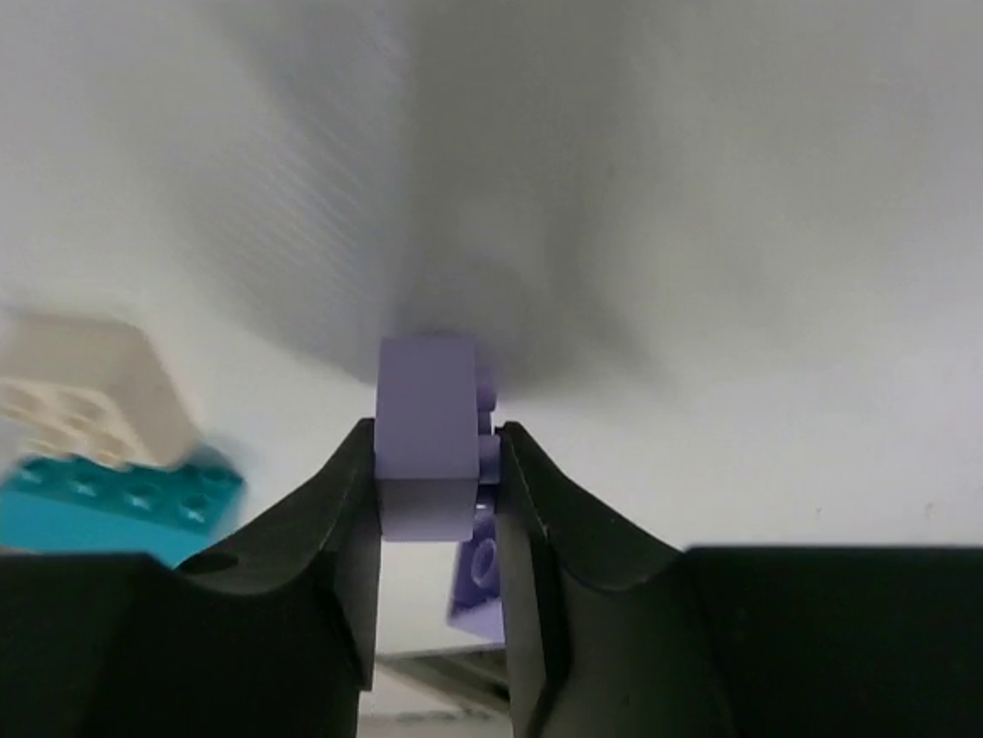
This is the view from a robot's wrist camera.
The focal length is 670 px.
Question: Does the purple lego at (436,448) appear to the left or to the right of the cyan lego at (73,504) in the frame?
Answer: right

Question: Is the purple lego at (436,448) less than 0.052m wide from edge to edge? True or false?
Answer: True.

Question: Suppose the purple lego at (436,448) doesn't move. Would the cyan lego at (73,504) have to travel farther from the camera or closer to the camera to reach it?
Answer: closer

